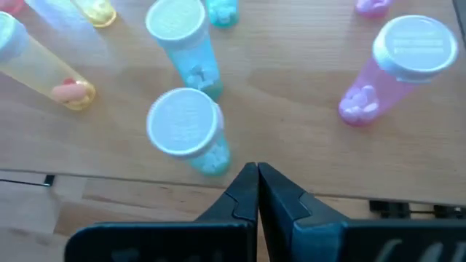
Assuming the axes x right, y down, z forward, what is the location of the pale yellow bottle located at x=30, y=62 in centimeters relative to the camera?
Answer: -10.7, -3.5, 12.0
